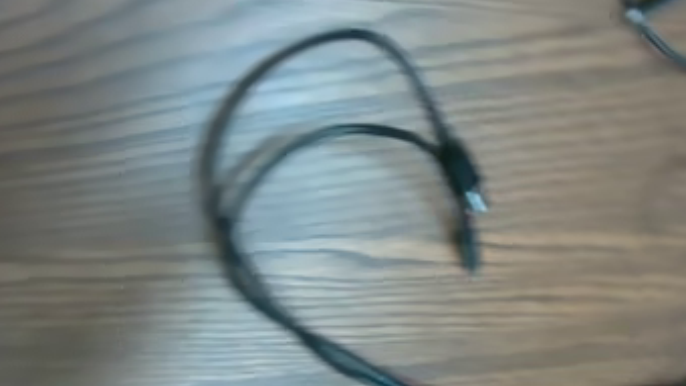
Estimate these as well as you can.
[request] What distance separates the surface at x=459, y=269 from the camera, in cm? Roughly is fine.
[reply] 37 cm
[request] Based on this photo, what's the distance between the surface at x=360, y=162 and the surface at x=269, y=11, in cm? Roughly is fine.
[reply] 9 cm
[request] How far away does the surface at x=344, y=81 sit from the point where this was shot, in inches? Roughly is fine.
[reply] 13 in
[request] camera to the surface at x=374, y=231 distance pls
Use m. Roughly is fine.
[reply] 0.35 m
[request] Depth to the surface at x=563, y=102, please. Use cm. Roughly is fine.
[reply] 37 cm
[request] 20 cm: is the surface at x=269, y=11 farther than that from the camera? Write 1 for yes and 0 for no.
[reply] 1
